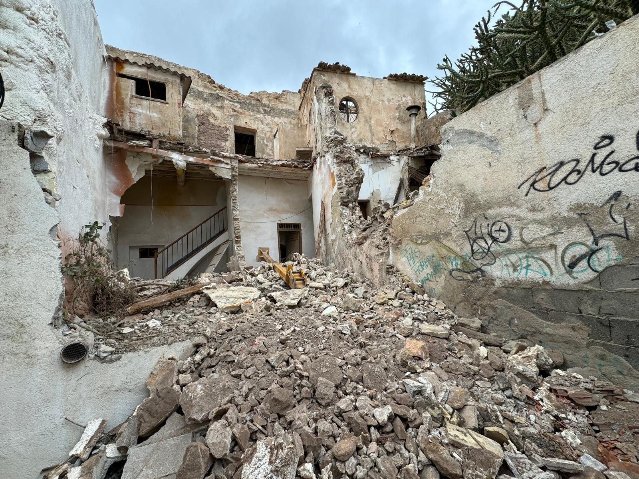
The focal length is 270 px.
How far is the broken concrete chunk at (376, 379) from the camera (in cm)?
256.4
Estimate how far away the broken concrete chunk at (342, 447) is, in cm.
192.9
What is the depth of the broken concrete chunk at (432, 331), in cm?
327.9
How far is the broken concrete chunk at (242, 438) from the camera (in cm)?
211.1
